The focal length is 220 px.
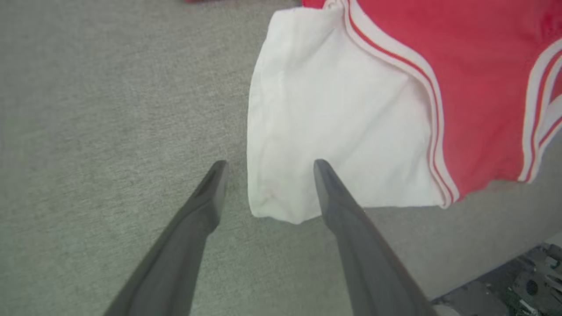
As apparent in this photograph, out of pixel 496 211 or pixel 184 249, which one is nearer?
pixel 184 249

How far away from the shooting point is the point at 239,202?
0.441ft

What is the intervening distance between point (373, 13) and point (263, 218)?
0.511 feet

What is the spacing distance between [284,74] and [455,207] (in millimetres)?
148

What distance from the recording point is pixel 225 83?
5.62 inches

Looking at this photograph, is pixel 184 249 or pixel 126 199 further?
pixel 126 199

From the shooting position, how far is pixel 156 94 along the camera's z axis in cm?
14.0

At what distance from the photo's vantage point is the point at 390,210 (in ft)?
0.465

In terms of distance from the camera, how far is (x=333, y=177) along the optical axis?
91 mm

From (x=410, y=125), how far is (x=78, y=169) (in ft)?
0.701

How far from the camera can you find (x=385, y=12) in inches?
5.72

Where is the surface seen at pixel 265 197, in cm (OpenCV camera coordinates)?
(-0.9, 2.8, 13.4)

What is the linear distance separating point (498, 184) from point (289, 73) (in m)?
0.170

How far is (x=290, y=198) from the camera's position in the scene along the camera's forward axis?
0.440 ft

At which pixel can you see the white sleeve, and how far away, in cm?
[333,132], 13.6 cm

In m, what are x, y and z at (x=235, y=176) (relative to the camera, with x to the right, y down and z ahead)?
(-0.028, 0.015, 0.136)

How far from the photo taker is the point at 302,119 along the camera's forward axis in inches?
5.34
